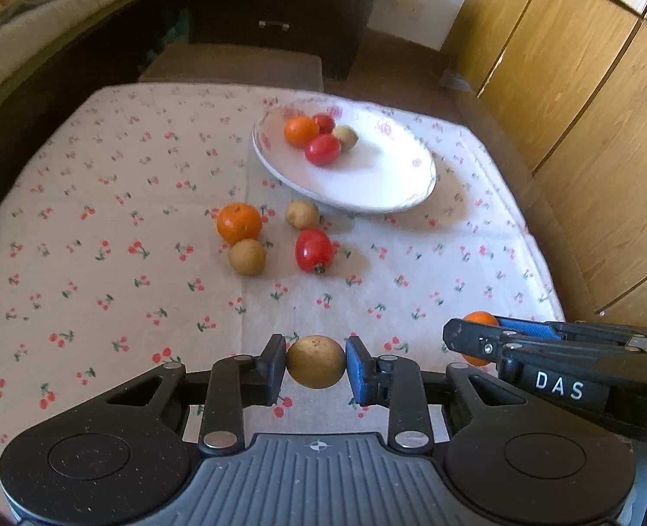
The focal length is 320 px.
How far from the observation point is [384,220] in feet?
0.983

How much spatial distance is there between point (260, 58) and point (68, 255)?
42.8 centimetres

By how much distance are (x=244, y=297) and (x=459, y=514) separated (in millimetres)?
204

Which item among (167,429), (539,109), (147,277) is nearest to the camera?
(167,429)

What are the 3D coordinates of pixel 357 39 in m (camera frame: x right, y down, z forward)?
(0.110, -0.710, 0.853)

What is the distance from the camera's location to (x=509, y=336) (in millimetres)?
134

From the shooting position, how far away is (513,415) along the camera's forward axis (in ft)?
0.204

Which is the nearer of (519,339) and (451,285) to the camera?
(519,339)

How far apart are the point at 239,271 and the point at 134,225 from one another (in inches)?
4.03

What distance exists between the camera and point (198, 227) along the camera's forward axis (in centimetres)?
24.8

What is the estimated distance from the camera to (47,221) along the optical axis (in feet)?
0.680

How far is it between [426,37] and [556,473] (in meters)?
1.587

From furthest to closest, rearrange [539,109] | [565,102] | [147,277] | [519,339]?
[539,109]
[565,102]
[147,277]
[519,339]

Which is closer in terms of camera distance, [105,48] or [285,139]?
[285,139]

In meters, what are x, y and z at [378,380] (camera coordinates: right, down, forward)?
(0.018, 0.039, 0.102)

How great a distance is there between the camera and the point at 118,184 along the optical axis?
0.823 ft

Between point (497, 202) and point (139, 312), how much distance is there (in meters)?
0.399

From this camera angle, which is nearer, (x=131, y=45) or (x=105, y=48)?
(x=105, y=48)

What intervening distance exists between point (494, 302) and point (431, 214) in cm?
11.1

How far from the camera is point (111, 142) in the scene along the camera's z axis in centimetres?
28.1

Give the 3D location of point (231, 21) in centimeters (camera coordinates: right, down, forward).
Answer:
(-27.6, -73.4, 75.8)

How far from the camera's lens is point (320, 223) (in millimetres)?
283

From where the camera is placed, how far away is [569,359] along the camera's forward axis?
8.4 centimetres
